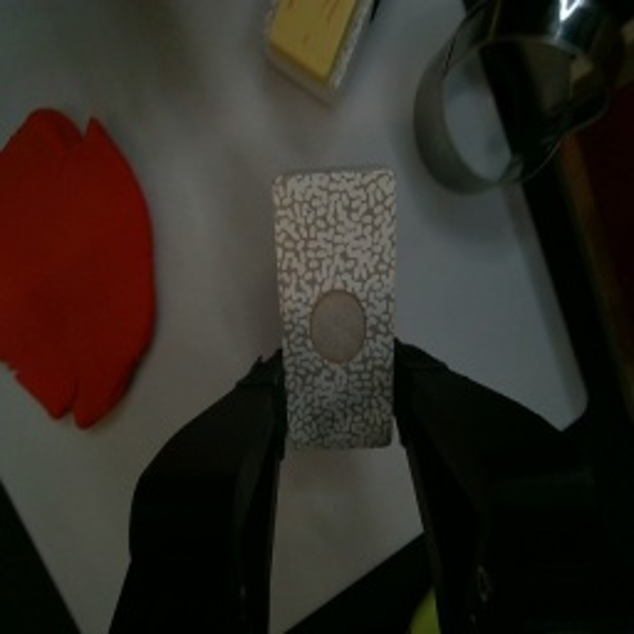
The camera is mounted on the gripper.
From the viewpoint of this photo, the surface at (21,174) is 0.163 m away.
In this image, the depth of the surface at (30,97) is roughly 0.168 m.
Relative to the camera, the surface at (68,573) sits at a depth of 0.184 m.
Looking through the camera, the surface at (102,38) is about 0.168 m away.
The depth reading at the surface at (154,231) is 0.174 m.
